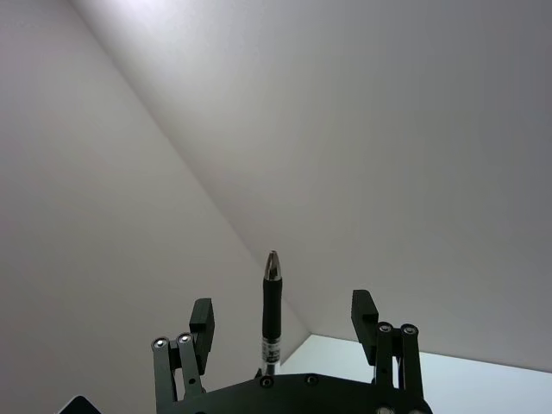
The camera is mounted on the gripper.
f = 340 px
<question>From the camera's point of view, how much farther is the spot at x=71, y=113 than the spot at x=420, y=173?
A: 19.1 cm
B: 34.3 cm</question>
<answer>B</answer>
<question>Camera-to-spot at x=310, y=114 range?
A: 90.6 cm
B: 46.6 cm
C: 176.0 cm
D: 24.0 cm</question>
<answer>B</answer>
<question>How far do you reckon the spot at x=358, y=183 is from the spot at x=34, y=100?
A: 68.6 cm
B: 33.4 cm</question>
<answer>A</answer>
